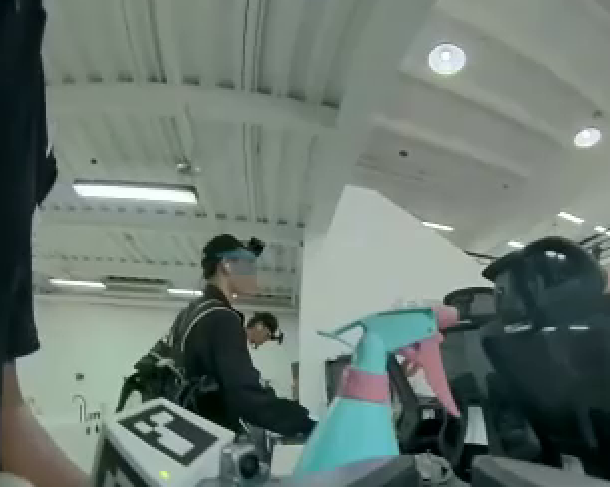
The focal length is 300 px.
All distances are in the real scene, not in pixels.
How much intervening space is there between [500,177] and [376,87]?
199.02 inches

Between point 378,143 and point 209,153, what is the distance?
3.403 metres

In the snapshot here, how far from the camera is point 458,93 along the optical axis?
4216 mm

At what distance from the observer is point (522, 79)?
3643mm

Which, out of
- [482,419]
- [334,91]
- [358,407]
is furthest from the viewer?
[334,91]

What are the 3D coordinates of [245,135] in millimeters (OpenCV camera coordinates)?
(-493, -848, 2583)

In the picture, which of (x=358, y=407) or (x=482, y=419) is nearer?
(x=358, y=407)

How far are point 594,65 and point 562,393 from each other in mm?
5278

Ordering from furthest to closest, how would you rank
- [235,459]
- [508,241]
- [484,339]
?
[508,241] → [484,339] → [235,459]

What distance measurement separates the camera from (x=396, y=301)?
3.649 metres

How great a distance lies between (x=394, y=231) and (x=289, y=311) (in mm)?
2108

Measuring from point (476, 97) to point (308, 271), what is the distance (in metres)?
3.743

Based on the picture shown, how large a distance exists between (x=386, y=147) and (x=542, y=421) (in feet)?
17.871

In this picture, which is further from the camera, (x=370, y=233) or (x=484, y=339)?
(x=370, y=233)

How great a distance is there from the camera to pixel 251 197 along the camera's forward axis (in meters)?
3.438

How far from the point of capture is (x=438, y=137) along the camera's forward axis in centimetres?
496.4

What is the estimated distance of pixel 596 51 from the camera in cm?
275.6

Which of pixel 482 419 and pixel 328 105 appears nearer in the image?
pixel 482 419

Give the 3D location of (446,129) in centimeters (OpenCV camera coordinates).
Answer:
(222.9, -206.2, 479.6)

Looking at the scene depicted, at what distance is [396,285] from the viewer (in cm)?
372.6

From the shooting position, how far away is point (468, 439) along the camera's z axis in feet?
2.940

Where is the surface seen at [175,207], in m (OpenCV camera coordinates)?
(-1.490, -0.429, 3.776)

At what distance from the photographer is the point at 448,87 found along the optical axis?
13.722 ft
